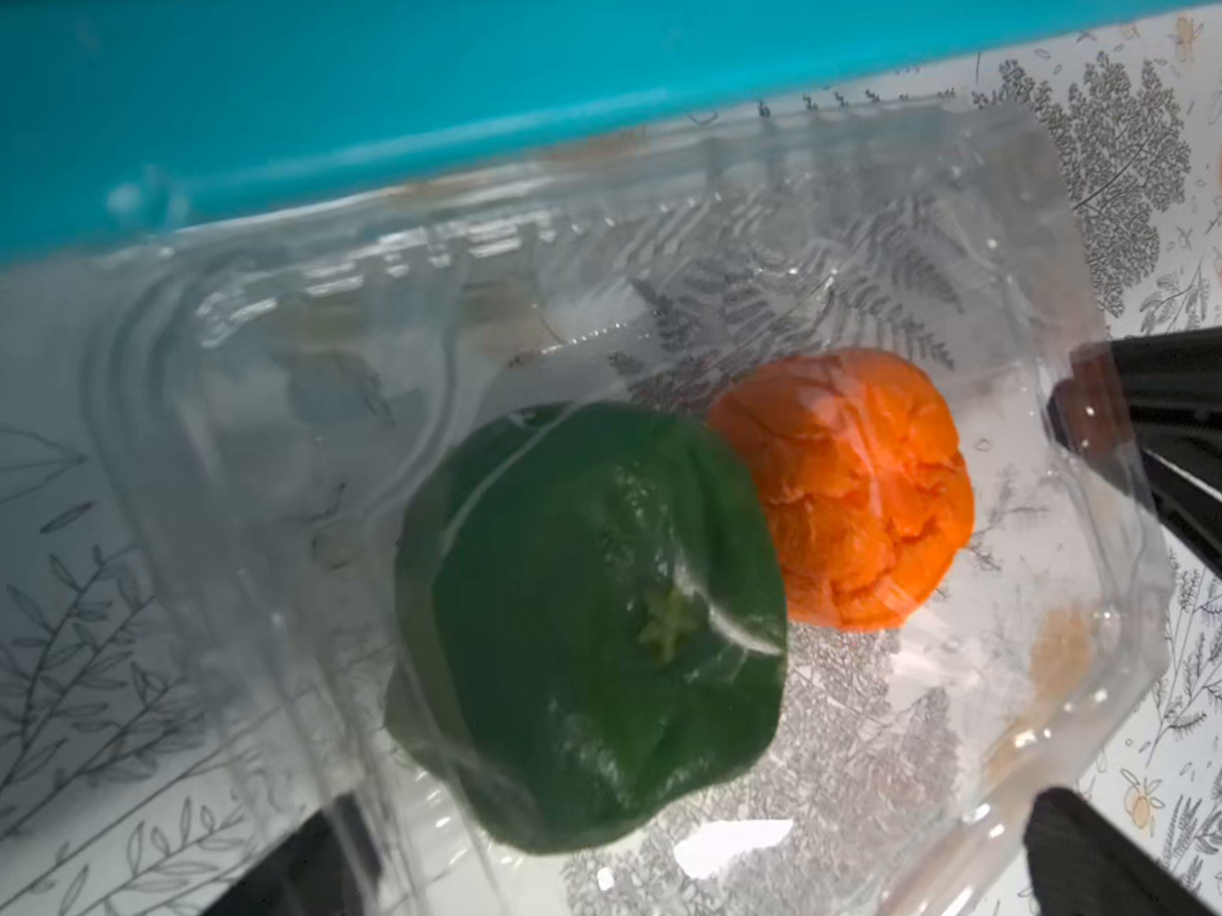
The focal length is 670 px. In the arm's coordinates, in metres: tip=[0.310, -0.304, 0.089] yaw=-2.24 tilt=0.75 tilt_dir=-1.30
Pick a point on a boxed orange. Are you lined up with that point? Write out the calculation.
Boxed orange: pixel (856, 485)
Spot straight below the gripper: (641, 779)
Offset right in the picture ≈ 0.047 m
Offset up in the picture ≈ 0.046 m
Picture right, in the arm's axes = (cos(yaw), sin(yaw)) = (cos(-2.24), sin(-2.24)) = (-0.620, -0.784)
Picture up, in the arm's axes = (-sin(yaw), cos(yaw)) = (0.784, -0.620)
Move = offset right × picture right + offset up × picture up = 0.047 × (-0.620, -0.784) + 0.046 × (0.784, -0.620) = (0.007, -0.065) m
Goal = tip + move = (0.310, -0.304) + (0.007, -0.065) = (0.317, -0.369) m
Distance to move = √(0.007² + (-0.065)²) = 0.065 m
Lined up (within 0.02 m)? 0.065 ≥ 0.02, so no
